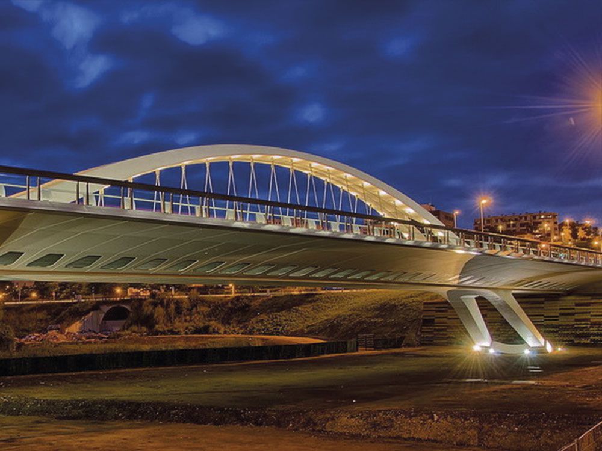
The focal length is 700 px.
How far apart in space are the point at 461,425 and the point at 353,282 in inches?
967

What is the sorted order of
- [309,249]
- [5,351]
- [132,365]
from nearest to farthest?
[309,249] → [132,365] → [5,351]

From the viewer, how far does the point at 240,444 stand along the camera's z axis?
16812mm

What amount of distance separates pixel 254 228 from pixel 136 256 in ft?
18.2

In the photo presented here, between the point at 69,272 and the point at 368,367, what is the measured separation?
66.6ft

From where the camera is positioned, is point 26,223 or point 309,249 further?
point 309,249

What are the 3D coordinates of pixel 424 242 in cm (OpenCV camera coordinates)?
(679, 94, 3831)

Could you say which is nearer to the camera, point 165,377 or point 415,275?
point 165,377

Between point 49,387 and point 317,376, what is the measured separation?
43.0 feet

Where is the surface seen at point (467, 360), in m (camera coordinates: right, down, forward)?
(11.81, 9.59, 49.53)

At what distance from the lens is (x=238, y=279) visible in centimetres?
3712

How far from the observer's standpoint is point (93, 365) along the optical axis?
133 feet

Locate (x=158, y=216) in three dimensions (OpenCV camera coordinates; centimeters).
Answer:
(-515, -32, 2523)

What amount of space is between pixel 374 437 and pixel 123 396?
509 inches

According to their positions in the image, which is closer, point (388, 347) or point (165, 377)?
point (165, 377)

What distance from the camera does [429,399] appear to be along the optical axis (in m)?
25.0

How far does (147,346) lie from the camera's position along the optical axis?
7488cm

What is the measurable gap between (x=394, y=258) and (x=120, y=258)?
55.8 feet

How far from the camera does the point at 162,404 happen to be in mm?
24281

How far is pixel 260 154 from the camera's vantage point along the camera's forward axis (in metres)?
42.1

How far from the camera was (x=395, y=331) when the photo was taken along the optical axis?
79375mm

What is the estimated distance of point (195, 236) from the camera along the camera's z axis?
1133 inches

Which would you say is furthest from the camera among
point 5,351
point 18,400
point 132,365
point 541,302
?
point 541,302
